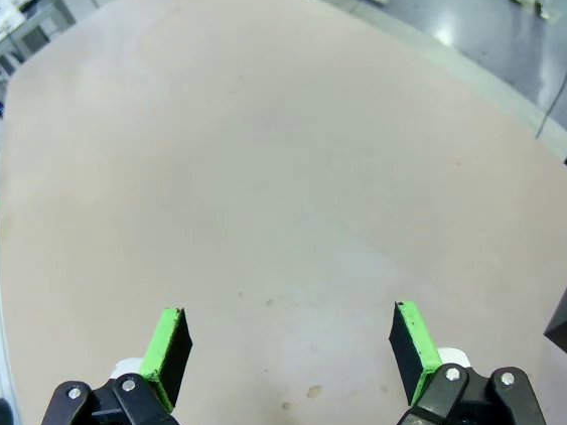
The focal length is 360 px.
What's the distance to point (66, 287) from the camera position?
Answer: 33.9 cm
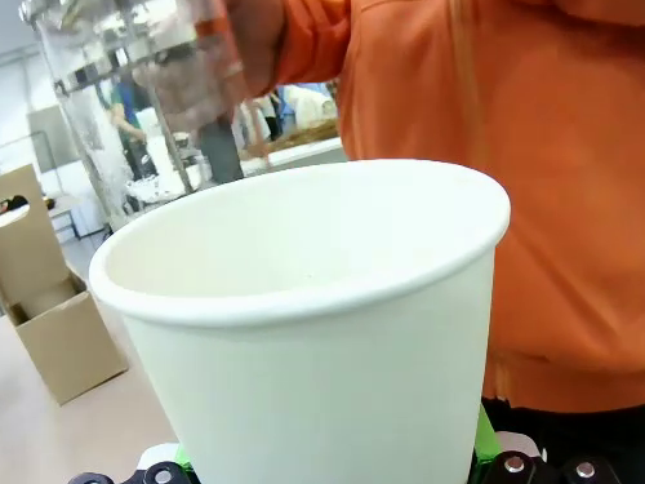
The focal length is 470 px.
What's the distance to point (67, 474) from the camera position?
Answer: 29.2 cm
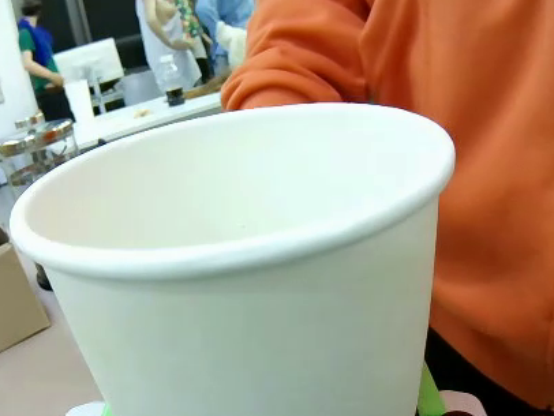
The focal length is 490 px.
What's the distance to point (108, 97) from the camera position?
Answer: 505.0 cm
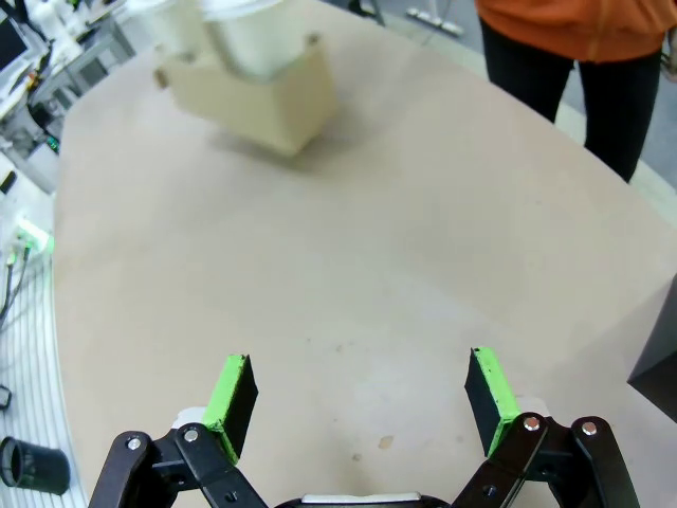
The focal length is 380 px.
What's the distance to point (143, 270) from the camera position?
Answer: 38.4 cm
